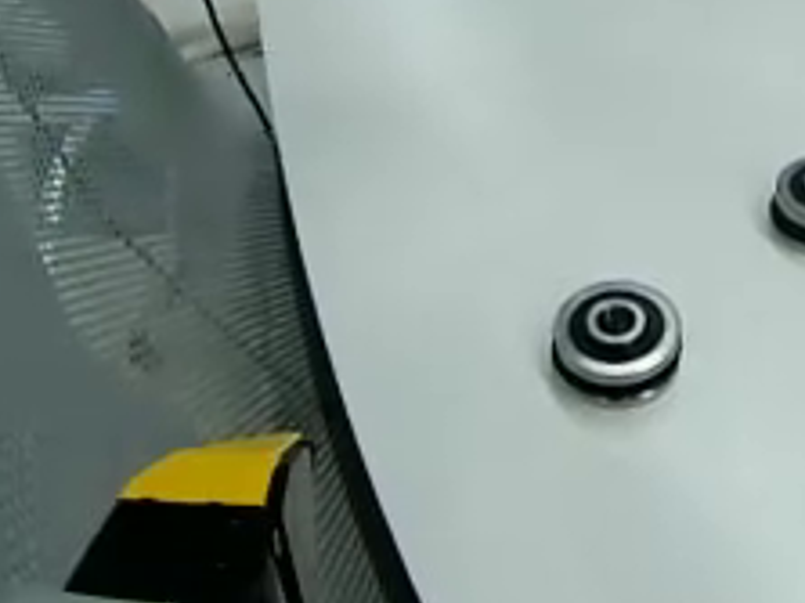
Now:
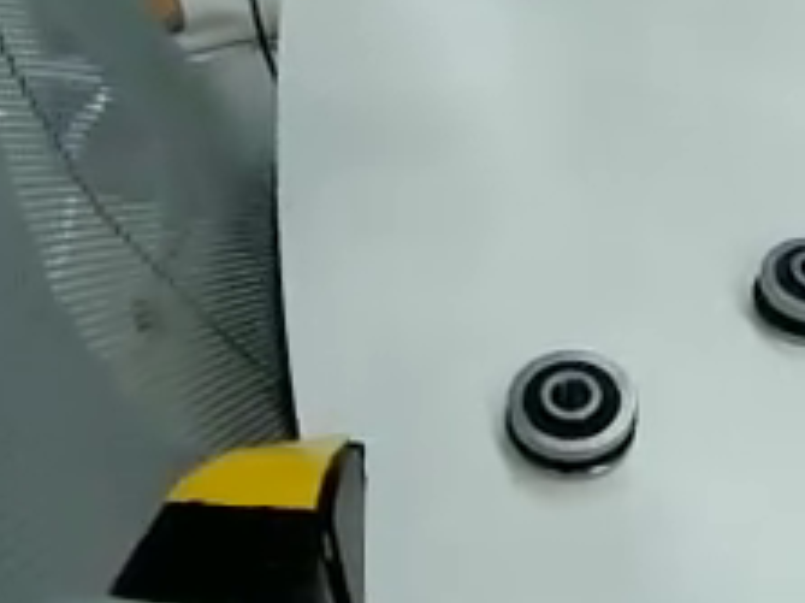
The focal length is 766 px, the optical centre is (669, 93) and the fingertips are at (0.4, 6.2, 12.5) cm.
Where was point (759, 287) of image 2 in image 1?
[776, 203]
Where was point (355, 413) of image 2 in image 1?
[395, 367]
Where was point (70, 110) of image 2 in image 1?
[71, 114]
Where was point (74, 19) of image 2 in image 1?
[73, 18]
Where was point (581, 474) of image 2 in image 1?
[631, 399]
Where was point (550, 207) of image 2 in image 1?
[560, 155]
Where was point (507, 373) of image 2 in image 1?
[548, 307]
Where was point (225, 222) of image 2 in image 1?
[237, 208]
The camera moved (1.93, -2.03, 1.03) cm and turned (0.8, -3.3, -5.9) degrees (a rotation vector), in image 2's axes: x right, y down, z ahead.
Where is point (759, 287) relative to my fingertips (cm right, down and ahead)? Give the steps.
Match in image 1: (776, 203)
Lens distortion: small
With the camera's turn undone = (776, 203) rotated by (-0.8, 3.3, 5.9) degrees = (809, 228)
Parallax in y = 228 - 287 = -59 px
Pixels from centre = 228 - 93 = 135 px
Depth = (focal length × move down - pixels from centre × move ahead) / parallax = (766 × (-2.03) - 135 × 1.03) / (-59) = (-1554.98 - 139.05) / (-59) = -1694.03 / (-59) = 28.7 cm
Right of the camera ≈ 3.5 cm
Down from the camera ≈ 7.4 cm
From the fingertips = (right, down, depth) - fingertips = (3.5, 7.4, 28.7) - (0.4, 6.2, 12.5) = (3.1, 1.2, 16.2) cm
Between the fingers? no
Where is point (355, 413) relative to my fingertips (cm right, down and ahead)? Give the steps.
Match in image 1: (395, 367)
Lens distortion: too large to triangulate
Estimated depth ≈ 23.1 cm
Right of the camera ≈ -10.8 cm
Down from the camera ≈ 11.0 cm
From the fingertips = (right, down, depth) - fingertips = (-10.8, 11.0, 23.1) - (0.4, 6.2, 12.5) = (-11.2, 4.8, 10.6) cm
Between the fingers? no
